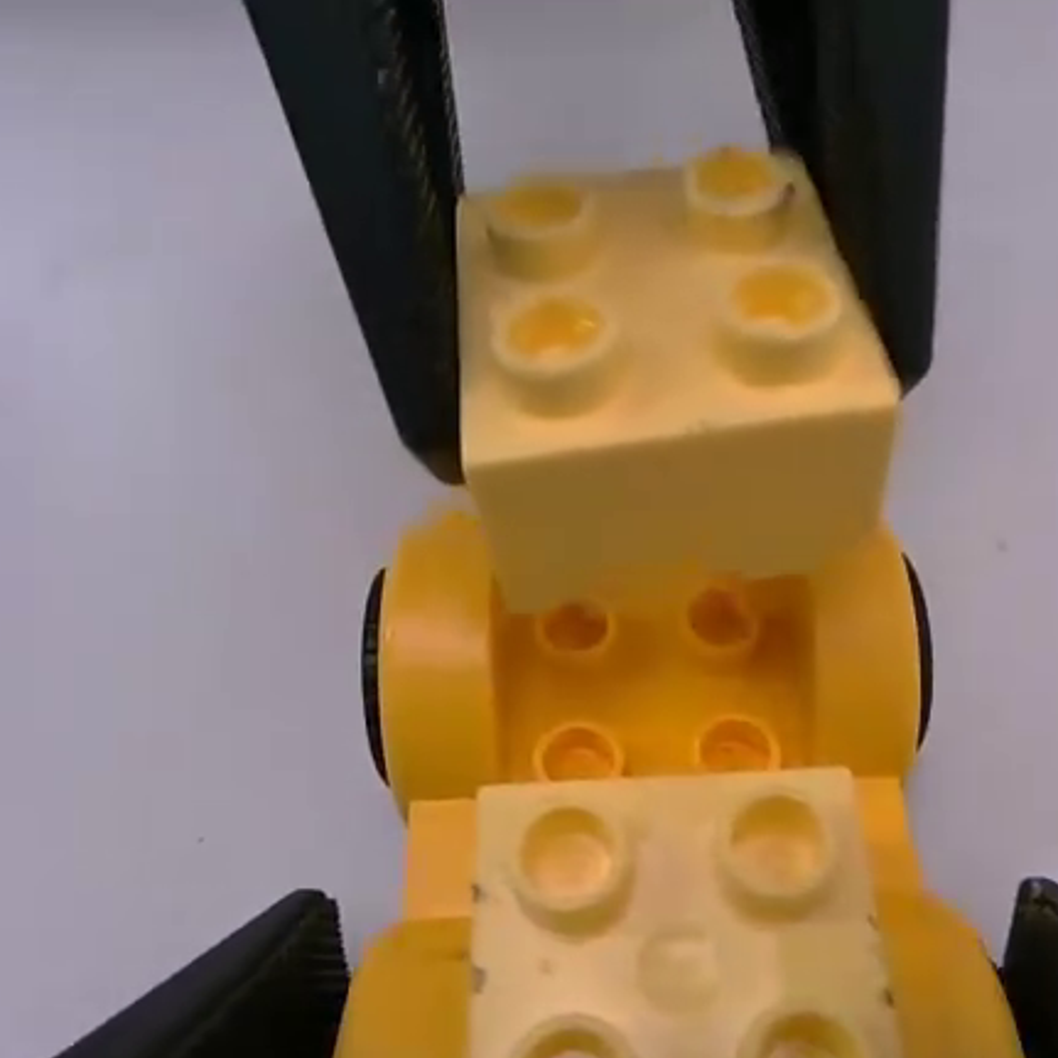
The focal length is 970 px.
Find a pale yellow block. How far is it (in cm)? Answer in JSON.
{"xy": [676, 354], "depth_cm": 7.4}
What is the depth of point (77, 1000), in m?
0.106
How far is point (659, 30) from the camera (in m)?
0.226
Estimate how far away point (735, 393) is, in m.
0.071
